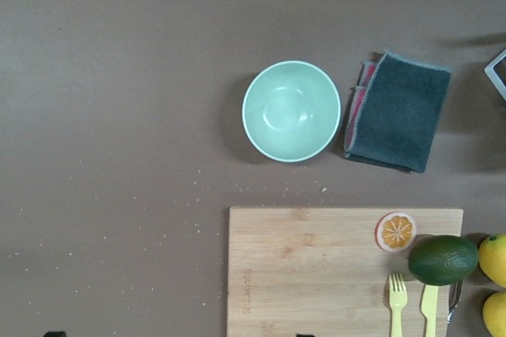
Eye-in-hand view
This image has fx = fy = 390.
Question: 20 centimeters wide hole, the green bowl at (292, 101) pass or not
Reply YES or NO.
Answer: YES

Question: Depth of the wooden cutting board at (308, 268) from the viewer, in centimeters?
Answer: 54.1 centimeters

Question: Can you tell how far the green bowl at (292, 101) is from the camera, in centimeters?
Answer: 49.7 centimeters

